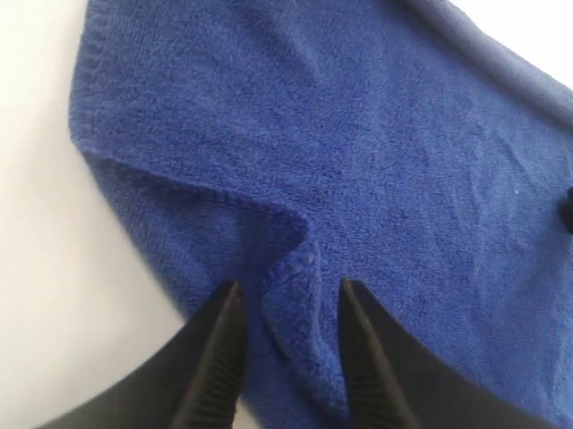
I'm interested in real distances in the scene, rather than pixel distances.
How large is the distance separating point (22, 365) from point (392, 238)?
0.14 meters

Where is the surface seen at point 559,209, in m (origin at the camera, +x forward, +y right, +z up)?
(0.282, 0.173, -0.009)

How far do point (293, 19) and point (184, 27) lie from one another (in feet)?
0.16

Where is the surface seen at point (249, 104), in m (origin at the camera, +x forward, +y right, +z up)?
(0.154, -0.012, 0.032)

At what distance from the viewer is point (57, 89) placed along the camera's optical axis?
0.383ft

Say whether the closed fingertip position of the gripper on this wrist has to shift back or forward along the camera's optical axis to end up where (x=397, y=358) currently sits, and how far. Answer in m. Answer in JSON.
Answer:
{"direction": "back", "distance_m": 0.042}

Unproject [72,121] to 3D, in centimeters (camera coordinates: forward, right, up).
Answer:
(11.7, -5.6, 1.9)

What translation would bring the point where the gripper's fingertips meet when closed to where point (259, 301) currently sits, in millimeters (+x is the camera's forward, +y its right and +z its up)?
(17, -10, -1)

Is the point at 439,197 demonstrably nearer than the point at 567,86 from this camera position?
Yes

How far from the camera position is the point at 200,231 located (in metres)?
0.13

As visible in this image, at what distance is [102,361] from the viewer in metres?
0.11

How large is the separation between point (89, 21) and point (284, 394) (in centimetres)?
12.3

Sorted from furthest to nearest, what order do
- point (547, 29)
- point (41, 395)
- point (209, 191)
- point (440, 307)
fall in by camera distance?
1. point (547, 29)
2. point (440, 307)
3. point (209, 191)
4. point (41, 395)

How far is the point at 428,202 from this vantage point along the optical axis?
0.20m

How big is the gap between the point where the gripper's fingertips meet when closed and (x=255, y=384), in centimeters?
3.0

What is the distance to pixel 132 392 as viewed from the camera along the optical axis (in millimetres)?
69

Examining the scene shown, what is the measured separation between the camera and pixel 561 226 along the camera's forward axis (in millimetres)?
280

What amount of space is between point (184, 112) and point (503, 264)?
0.604 feet

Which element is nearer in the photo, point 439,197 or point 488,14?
point 439,197

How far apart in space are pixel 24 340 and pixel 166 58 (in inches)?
3.42

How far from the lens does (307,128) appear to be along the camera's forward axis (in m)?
0.17

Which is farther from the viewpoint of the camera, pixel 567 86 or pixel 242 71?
pixel 567 86

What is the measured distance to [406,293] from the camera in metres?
0.18

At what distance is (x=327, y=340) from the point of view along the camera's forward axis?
0.15 meters

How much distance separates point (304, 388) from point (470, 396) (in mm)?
79

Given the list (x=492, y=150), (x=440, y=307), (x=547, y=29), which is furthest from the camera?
(x=547, y=29)

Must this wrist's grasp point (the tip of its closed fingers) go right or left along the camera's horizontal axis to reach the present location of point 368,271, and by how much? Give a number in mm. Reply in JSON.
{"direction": "right", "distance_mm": 31}
